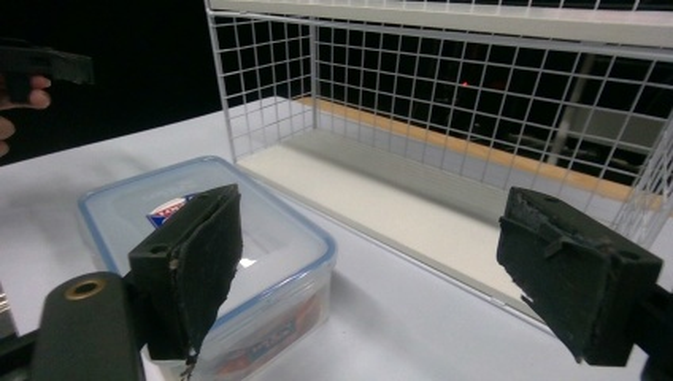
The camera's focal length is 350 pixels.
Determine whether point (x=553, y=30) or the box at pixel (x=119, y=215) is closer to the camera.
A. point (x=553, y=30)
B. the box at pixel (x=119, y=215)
A.
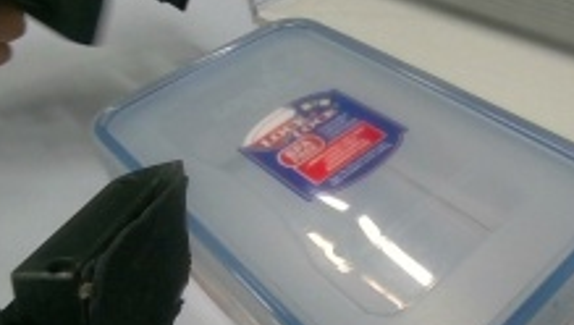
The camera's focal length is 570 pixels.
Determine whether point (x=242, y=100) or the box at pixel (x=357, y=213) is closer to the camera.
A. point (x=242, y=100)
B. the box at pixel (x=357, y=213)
B.
